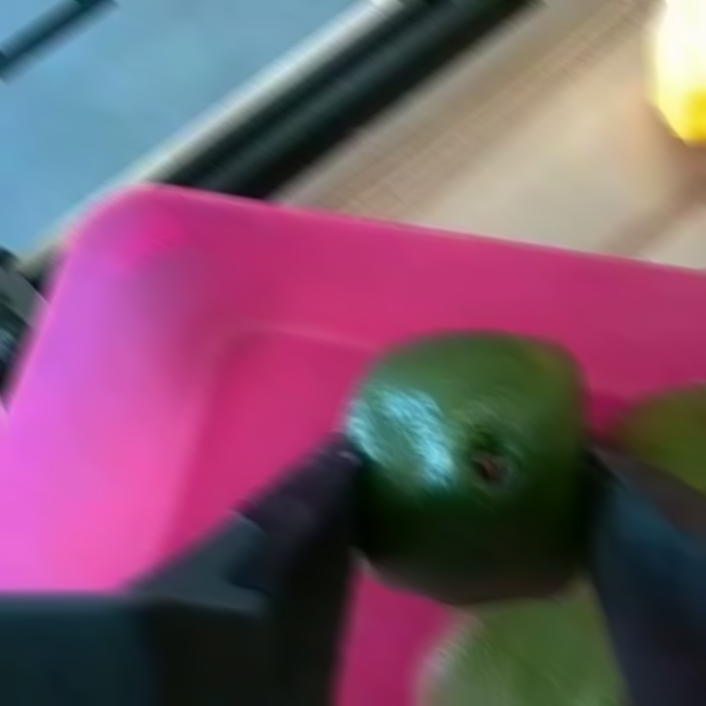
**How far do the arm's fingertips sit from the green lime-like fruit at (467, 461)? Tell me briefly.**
Measured from the fingertips, the green lime-like fruit at (467, 461) is 2.0 cm away.

